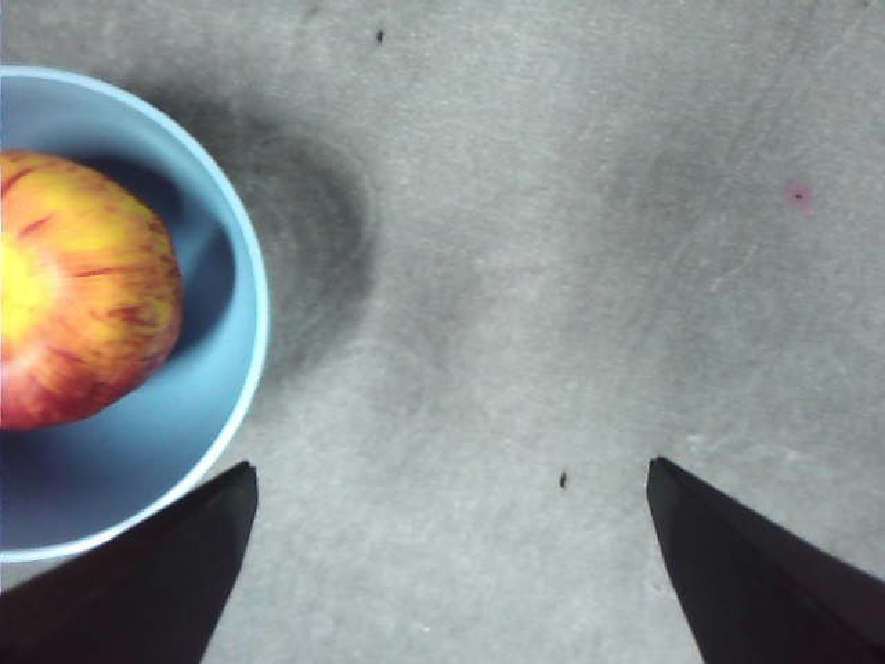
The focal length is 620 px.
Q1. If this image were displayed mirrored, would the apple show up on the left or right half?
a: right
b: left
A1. a: right

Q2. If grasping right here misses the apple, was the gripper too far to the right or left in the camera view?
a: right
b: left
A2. a: right

